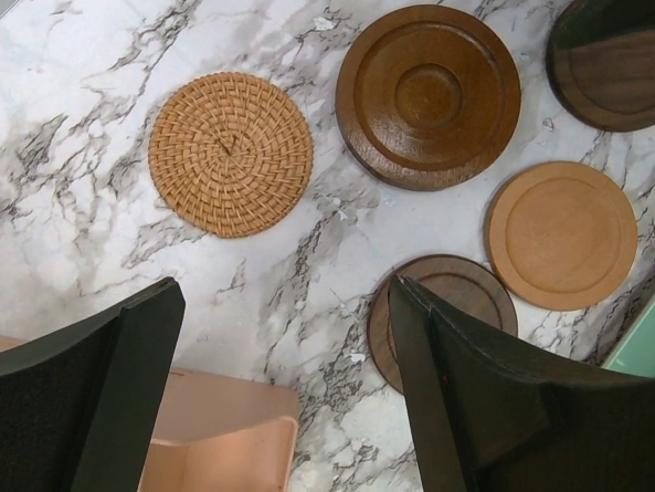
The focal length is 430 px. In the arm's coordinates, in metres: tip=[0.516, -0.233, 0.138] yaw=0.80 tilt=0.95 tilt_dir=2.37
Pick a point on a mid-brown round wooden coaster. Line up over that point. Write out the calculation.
Mid-brown round wooden coaster: at (428, 89)
Spot straight below the gripper: (294, 277)
Gap right in the picture ≈ 0.081 m
Gap up in the picture ≈ 0.112 m
Picture right, in the arm's axes = (cos(yaw), sin(yaw)) = (cos(0.80), sin(0.80)) = (0.697, 0.717)
Picture up, in the arm's axes = (-sin(yaw), cos(yaw)) = (-0.717, 0.697)
Move = gap right * picture right + gap up * picture up = 0.081 * (0.697, 0.717) + 0.112 * (-0.717, 0.697) = (-0.024, 0.136) m
Goal = tip + move = (0.516, -0.233) + (-0.024, 0.136) = (0.492, -0.097) m
Distance to move = sqrt((-0.024)^2 + 0.136^2) = 0.138 m
Lined up before the move (within 0.02 m)? 0.138 >= 0.02, so no
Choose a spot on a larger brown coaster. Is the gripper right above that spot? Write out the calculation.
Larger brown coaster: at (457, 279)
Spot straight below the gripper: (294, 277)
Gap right in the picture ≈ 0.098 m
Gap up in the picture ≈ -0.001 m
Picture right, in the arm's axes = (cos(yaw), sin(yaw)) = (cos(0.80), sin(0.80)) = (0.697, 0.717)
Picture up, in the arm's axes = (-sin(yaw), cos(yaw)) = (-0.717, 0.697)
Move = gap right * picture right + gap up * picture up = 0.098 * (0.697, 0.717) + (-0.001) * (-0.717, 0.697) = (0.069, 0.070) m
Goal = tip + move = (0.516, -0.233) + (0.069, 0.070) = (0.585, -0.163) m
Distance to move = sqrt(0.069^2 + 0.070^2) = 0.098 m
Lined up (within 0.02 m)? 0.098 >= 0.02, so no
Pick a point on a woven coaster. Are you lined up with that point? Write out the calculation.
Woven coaster: at (231, 149)
Spot straight below the gripper: (294, 277)
Gap right in the picture ≈ -0.037 m
Gap up in the picture ≈ 0.077 m
Picture right, in the arm's axes = (cos(yaw), sin(yaw)) = (cos(0.80), sin(0.80)) = (0.697, 0.717)
Picture up, in the arm's axes = (-sin(yaw), cos(yaw)) = (-0.717, 0.697)
Move = gap right * picture right + gap up * picture up = -0.037 * (0.697, 0.717) + 0.077 * (-0.717, 0.697) = (-0.081, 0.027) m
Goal = tip + move = (0.516, -0.233) + (-0.081, 0.027) = (0.435, -0.206) m
Distance to move = sqrt((-0.081)^2 + 0.027^2) = 0.085 m
Lined up (within 0.02 m)? 0.085 >= 0.02, so no
